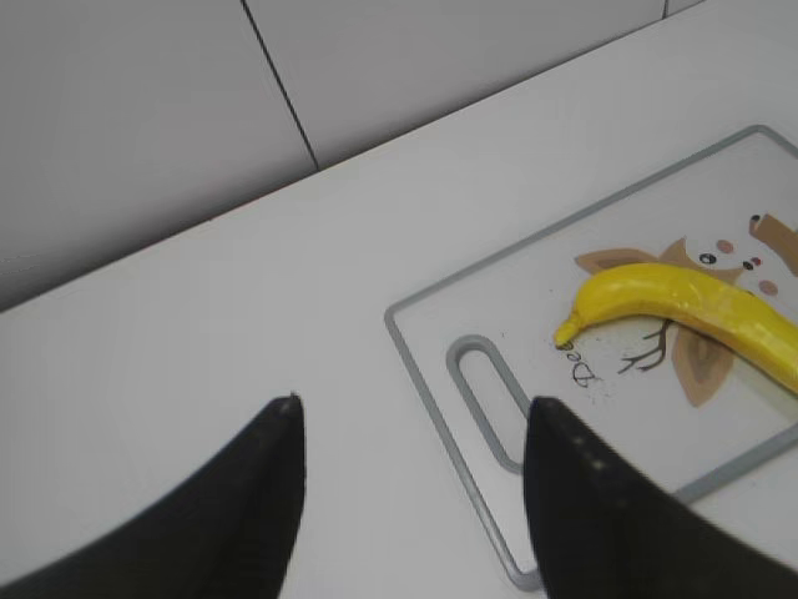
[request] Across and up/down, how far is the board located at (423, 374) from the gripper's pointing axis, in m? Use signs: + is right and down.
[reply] (0.012, 0.159)
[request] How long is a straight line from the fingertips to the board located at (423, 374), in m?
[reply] 0.352
